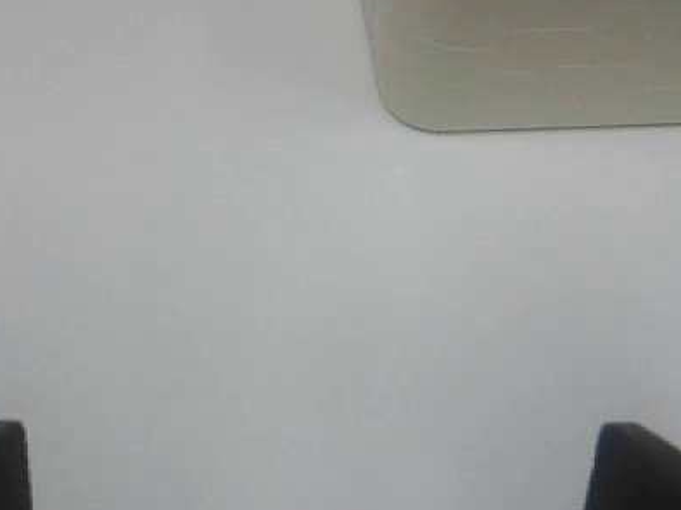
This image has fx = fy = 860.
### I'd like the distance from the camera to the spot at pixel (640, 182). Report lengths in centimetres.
45.1 centimetres.

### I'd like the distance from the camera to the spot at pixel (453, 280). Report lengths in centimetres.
41.1 centimetres.

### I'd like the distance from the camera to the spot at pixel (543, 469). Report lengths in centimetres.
36.3 centimetres.

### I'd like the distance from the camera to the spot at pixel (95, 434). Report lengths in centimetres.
36.0 centimetres.

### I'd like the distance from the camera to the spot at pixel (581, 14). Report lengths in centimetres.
38.0 centimetres.

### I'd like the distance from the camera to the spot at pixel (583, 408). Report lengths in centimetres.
37.9 centimetres.

